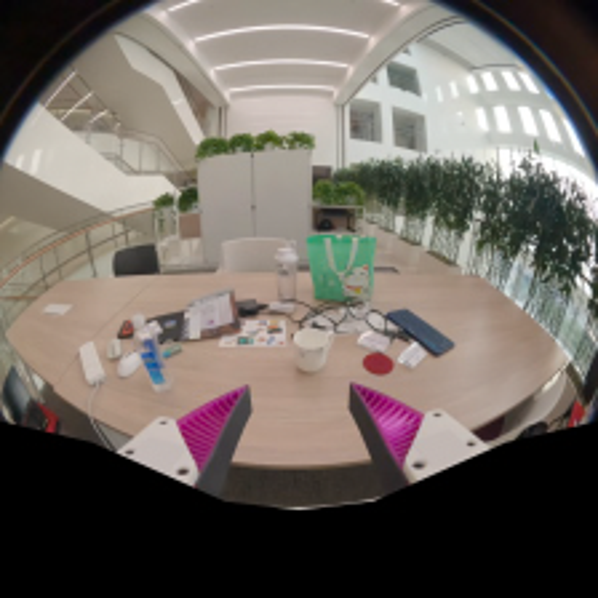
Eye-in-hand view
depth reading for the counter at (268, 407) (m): 0.48
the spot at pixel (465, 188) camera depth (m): 2.14
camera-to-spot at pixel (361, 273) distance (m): 0.88
